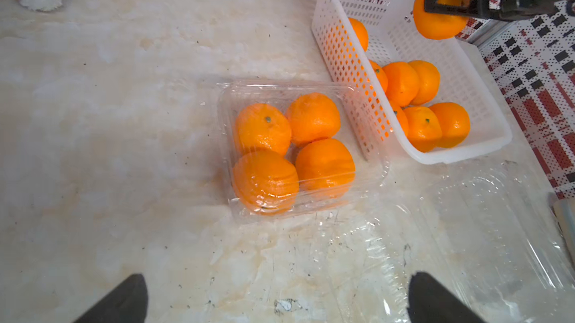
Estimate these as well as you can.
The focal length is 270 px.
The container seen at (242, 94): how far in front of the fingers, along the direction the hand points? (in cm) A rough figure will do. 31 centimeters
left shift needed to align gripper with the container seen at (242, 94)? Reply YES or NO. YES
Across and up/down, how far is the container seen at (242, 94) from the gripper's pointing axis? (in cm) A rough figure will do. left: 5 centimeters; down: 4 centimeters
